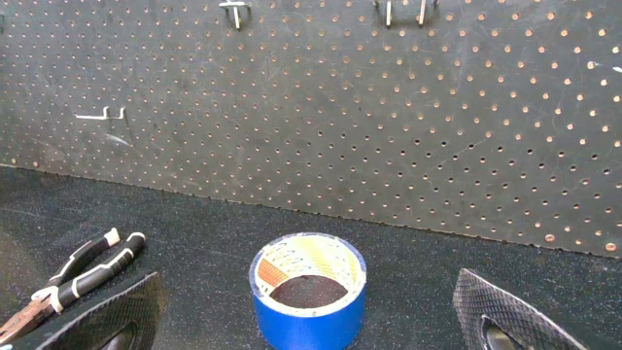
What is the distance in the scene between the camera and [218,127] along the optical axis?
1.304 ft

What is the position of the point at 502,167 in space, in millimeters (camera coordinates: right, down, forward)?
(193, -10, 316)

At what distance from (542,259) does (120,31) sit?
1.770 ft

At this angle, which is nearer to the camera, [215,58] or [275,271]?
[275,271]

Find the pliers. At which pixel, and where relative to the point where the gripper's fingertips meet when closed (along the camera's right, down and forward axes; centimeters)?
(84, 277), offset (-21.5, 6.4, 20.1)

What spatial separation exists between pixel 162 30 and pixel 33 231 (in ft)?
0.954

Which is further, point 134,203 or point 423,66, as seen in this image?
point 134,203

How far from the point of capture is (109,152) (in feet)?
1.529

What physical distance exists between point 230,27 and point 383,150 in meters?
0.211

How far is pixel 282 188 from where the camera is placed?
404 millimetres

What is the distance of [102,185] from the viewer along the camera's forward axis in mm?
482

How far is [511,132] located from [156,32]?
398 millimetres

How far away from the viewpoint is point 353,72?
0.322 metres

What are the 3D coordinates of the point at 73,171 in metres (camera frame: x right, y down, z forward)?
(-0.376, -0.010, 0.504)

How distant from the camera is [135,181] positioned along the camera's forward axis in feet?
1.557

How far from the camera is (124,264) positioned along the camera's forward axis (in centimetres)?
32.9

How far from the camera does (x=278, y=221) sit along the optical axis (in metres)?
0.394

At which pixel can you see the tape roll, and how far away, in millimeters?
[310,291], 299 millimeters

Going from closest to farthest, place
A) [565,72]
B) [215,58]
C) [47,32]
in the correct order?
[565,72], [215,58], [47,32]
